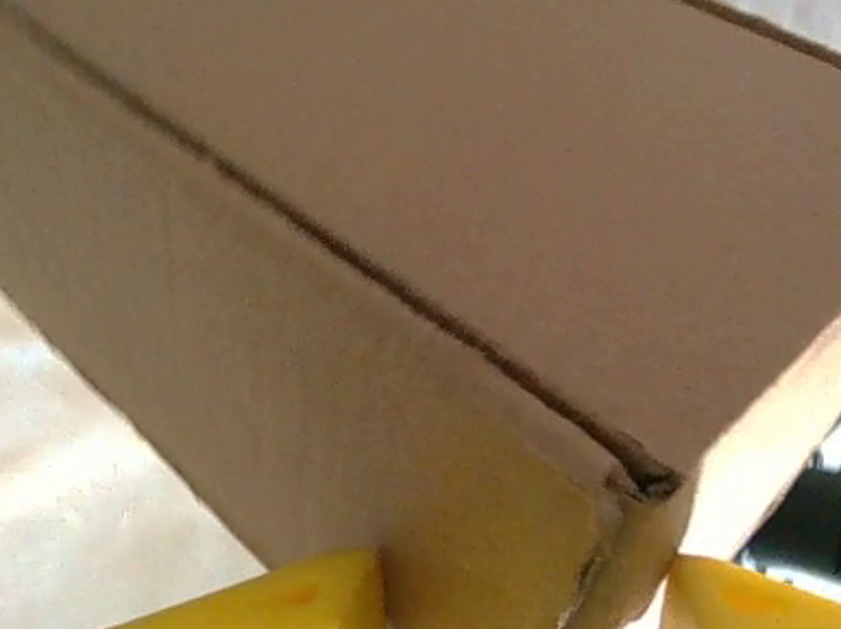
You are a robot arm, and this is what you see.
The Euclidean distance from the gripper fingertips to the cardboard at [480, 253] is 3.8 cm.
